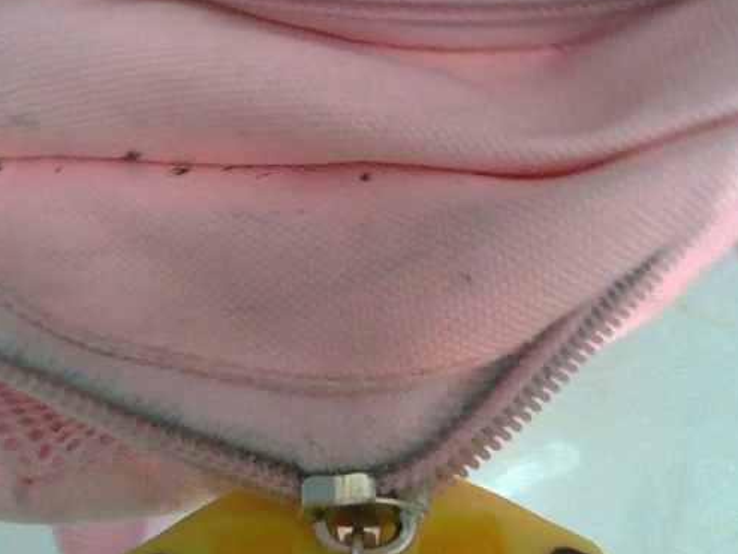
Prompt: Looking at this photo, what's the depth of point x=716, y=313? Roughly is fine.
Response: ~8 in

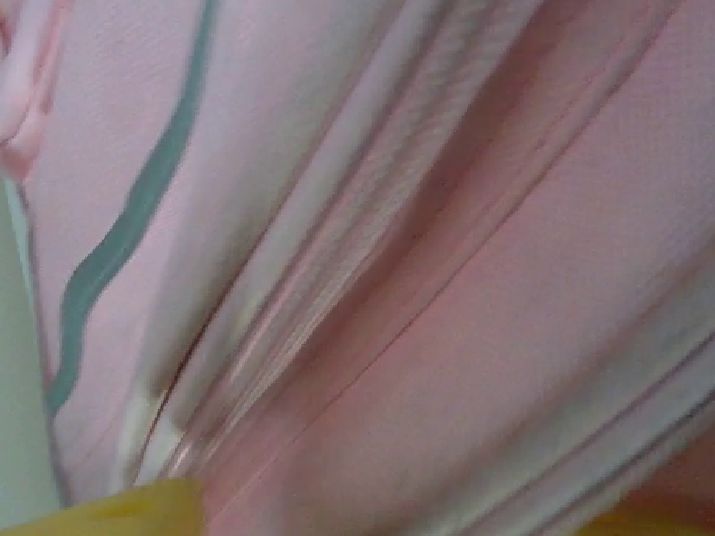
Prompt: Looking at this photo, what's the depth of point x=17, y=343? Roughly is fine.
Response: ~28 in

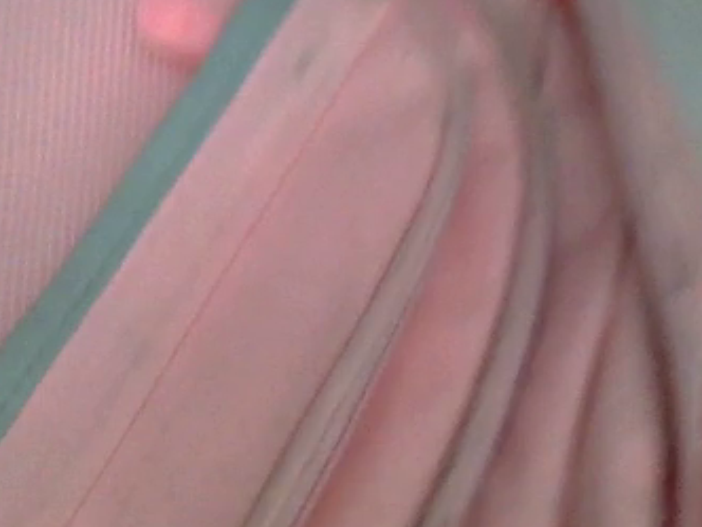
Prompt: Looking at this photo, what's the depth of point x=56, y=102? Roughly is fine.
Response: ~7 in

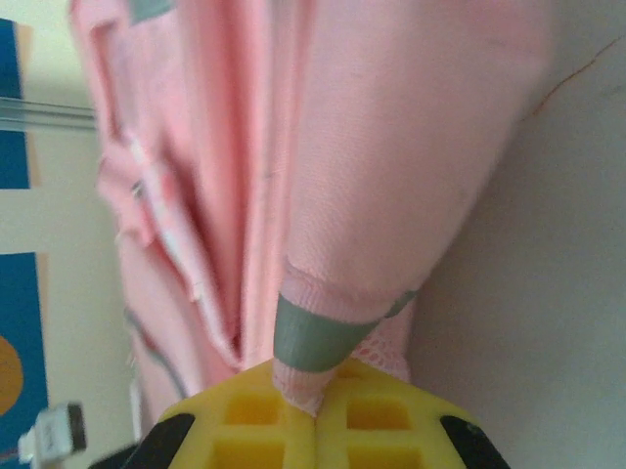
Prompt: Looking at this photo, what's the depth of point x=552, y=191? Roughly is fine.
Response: ~4 in

